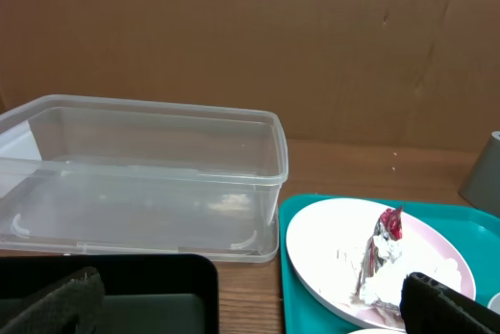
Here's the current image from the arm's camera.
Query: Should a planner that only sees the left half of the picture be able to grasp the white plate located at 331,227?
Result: No.
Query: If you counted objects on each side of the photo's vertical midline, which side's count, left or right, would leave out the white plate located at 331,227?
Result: Left.
